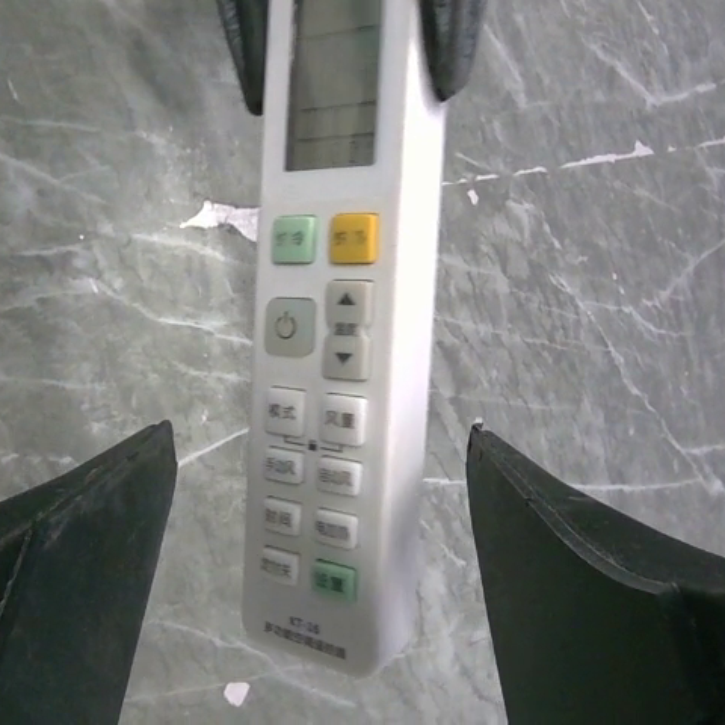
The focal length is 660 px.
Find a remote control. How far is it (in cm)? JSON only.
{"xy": [355, 120], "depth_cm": 13.0}
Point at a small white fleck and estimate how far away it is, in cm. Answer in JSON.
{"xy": [239, 687], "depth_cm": 24.1}
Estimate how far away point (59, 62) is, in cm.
21.7
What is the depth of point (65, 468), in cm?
21.2
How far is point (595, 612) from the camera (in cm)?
7.2
